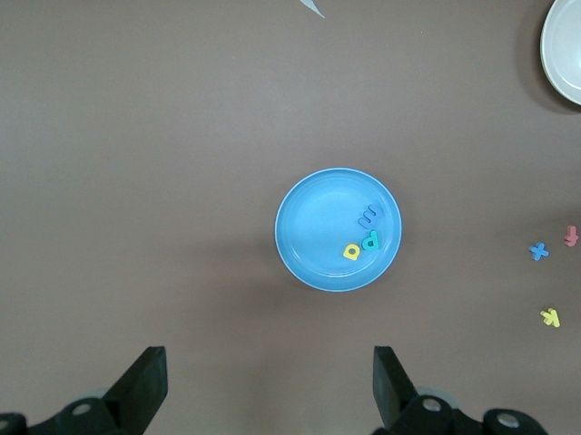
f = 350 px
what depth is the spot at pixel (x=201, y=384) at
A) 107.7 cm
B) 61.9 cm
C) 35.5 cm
B
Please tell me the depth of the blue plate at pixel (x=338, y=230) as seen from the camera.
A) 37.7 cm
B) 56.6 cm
B
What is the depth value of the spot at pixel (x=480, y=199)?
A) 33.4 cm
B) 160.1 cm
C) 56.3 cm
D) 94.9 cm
C
